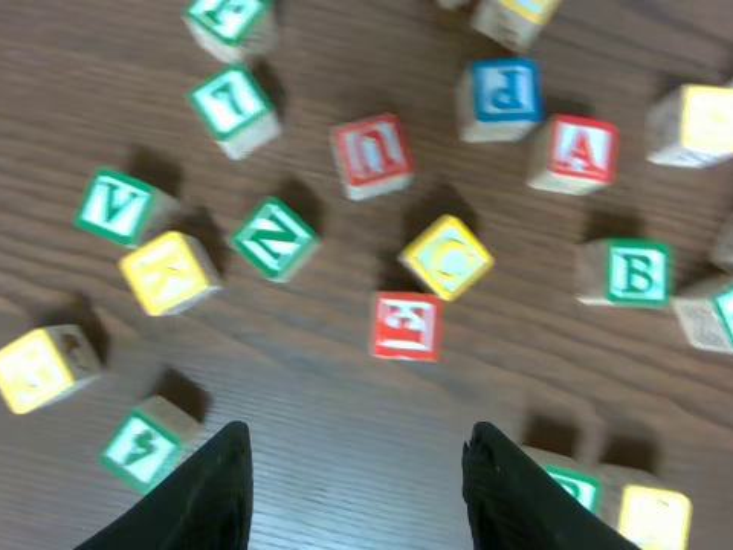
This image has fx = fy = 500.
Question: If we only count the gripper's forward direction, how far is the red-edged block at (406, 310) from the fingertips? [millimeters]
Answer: The axial distance from the jaws to the red-edged block at (406, 310) is 128 mm.

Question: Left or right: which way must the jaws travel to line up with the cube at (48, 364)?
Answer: In the photo, the cube at (48, 364) is found to the left of the gripper.

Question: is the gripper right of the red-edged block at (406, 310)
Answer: No

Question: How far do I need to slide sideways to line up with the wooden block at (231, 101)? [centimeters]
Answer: To line the gripper up with the wooden block at (231, 101), it needs to move 5.7 cm left.

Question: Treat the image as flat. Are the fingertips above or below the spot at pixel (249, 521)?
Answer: The fingertips appear above the spot at pixel (249, 521) in the image.

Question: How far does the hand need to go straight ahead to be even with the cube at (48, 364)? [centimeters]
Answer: In the gripper's forward direction, the gap from the tips to the cube at (48, 364) measures 11.3 cm.

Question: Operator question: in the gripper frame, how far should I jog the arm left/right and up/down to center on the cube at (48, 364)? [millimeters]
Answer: Aligning the claw with the cube at (48, 364) in gripper coordinates takes 140 mm left and 63 mm down.

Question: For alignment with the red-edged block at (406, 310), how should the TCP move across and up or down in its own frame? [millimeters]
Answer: The in-plane displacement from the gripper axis to the red-edged block at (406, 310) amounts to 24 mm right and 43 mm down.

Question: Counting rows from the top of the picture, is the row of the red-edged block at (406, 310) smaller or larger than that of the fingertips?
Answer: The row number is smaller for the red-edged block at (406, 310).

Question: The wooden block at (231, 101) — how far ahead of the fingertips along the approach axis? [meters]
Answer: The forward distance from the fingertips along the tool axis to the wooden block at (231, 101) is 0.173 m.

